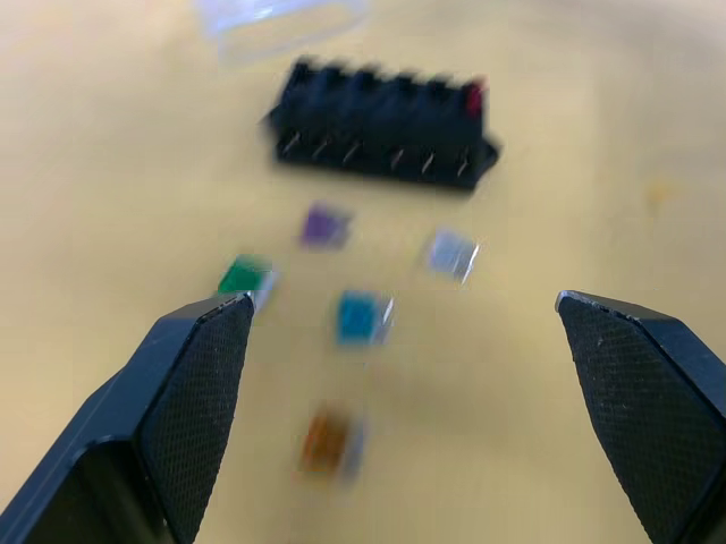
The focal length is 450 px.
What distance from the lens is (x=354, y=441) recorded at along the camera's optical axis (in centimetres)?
14.9

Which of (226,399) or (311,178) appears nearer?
(226,399)

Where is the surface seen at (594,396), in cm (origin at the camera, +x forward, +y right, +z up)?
(8.7, 4.5, -2.5)

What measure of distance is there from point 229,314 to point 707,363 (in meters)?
0.080

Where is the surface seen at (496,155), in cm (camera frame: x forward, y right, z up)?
(22.2, 6.5, 5.7)

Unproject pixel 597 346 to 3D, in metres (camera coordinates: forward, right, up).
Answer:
(0.087, 0.045, -0.015)

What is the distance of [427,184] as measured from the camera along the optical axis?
0.712 ft

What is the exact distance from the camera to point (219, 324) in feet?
0.267

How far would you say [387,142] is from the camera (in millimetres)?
209

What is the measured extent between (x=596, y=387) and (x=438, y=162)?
0.146 m

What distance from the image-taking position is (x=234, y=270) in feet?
0.616

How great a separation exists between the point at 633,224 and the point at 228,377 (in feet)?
0.662

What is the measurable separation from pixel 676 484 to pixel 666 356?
0.060 feet

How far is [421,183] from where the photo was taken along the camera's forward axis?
21.6 centimetres

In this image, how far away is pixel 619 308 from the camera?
8.4 centimetres

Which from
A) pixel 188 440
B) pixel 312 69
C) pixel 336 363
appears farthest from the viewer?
pixel 312 69

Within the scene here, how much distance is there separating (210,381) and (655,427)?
0.072 m

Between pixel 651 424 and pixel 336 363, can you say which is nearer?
pixel 651 424

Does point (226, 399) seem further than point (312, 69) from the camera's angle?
No

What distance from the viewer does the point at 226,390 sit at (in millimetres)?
83

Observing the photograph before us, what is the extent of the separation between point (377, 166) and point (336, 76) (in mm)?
48

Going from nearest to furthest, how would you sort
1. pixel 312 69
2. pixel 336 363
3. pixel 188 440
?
pixel 188 440 → pixel 336 363 → pixel 312 69

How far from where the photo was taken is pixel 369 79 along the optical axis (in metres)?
0.214
